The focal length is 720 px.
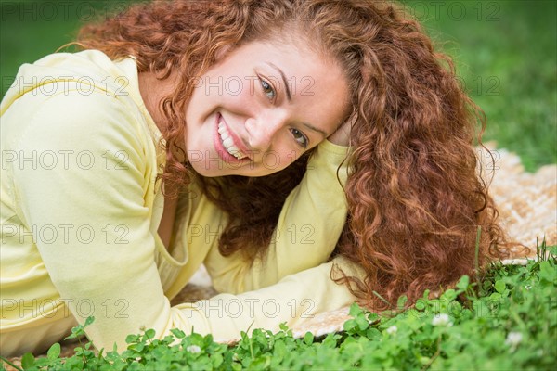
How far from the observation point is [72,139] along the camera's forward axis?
6.72ft

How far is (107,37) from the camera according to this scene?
2736 millimetres

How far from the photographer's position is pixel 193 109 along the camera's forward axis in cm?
230

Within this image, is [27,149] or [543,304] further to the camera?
[27,149]

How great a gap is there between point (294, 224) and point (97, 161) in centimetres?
87

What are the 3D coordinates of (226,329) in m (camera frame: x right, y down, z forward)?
(-0.17, 0.47, 2.32)

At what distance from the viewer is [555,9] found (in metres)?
6.59

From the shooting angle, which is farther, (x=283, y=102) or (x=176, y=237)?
(x=176, y=237)

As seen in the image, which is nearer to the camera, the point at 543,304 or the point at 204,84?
the point at 543,304

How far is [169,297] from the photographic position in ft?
9.48

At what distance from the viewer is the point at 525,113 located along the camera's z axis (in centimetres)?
420

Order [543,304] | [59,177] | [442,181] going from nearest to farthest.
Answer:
[543,304] → [59,177] → [442,181]

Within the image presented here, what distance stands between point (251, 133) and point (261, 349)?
661 millimetres

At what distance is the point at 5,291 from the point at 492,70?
160 inches

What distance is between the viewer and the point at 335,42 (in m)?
2.33

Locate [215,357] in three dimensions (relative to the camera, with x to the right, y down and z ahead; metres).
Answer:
(-0.16, 0.45, 1.88)

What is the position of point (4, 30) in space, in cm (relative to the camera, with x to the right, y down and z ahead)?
(-327, -185, 856)

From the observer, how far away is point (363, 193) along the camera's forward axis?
2.44 metres

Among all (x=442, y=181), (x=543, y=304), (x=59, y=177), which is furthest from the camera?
(x=442, y=181)

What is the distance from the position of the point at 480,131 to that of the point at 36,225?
1583 mm

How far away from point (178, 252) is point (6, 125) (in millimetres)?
845

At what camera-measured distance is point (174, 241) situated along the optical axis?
110 inches

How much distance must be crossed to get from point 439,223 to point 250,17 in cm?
94
